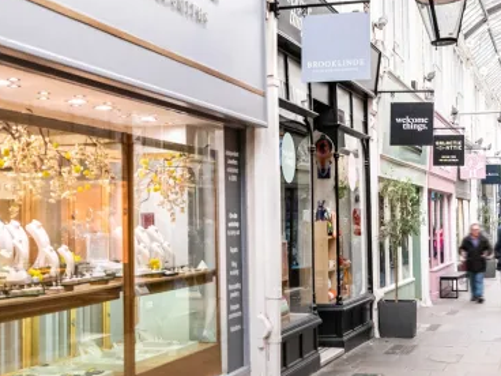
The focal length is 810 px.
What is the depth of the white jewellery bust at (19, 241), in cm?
495.9
